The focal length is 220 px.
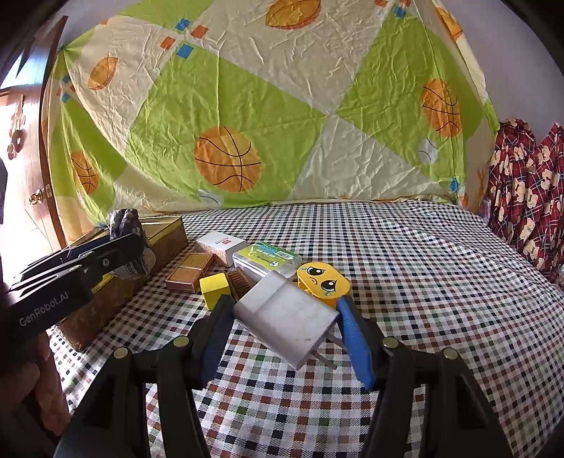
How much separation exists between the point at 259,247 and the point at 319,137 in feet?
0.965

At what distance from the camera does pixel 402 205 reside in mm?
448

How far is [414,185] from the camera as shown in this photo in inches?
17.82

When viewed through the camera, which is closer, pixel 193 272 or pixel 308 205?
pixel 193 272

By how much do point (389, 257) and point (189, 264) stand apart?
26.9 cm

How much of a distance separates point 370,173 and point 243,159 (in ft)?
0.940

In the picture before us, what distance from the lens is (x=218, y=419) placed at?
98mm

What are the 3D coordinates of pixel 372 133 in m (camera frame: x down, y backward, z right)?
(-0.216, -0.423, 0.199)

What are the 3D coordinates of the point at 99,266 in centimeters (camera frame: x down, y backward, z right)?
(2.1, -9.7, -11.2)

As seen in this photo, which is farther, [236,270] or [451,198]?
[451,198]

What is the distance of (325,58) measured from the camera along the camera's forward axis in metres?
0.364

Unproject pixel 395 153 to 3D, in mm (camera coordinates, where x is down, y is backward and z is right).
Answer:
(-179, -434, 260)

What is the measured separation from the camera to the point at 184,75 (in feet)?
1.247

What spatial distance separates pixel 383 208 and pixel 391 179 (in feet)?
0.261

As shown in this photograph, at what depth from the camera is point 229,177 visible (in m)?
0.475

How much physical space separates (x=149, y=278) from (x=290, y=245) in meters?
0.217

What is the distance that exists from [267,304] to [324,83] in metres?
0.463

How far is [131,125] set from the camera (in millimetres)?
420

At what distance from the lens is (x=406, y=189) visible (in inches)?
18.10

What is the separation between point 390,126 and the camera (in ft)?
1.349

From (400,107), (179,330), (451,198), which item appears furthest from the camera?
(451,198)

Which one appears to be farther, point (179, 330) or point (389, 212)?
point (389, 212)

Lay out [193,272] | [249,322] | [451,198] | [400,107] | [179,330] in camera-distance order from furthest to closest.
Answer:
1. [451,198]
2. [400,107]
3. [193,272]
4. [179,330]
5. [249,322]
